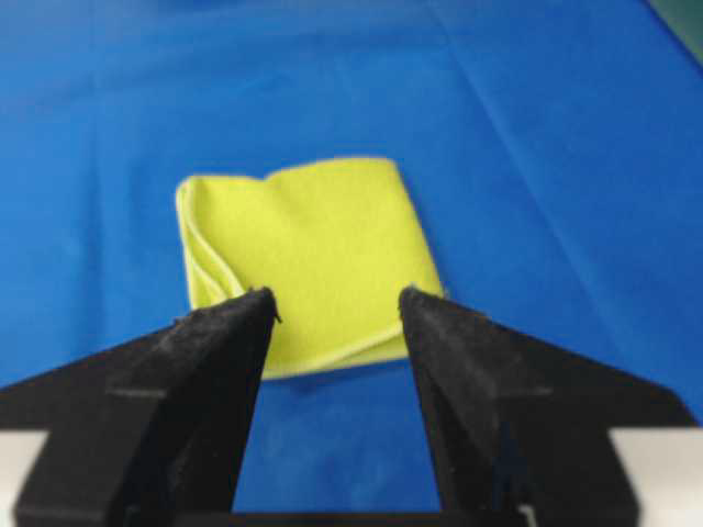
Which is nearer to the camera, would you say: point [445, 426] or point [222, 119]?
point [445, 426]
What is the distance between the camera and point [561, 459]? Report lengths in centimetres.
7.8 cm
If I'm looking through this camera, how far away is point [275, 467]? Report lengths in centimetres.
34.0 cm
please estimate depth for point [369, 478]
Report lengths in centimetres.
33.5 cm
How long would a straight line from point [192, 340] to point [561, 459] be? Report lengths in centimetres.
5.6 cm
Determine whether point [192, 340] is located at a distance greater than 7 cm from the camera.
yes
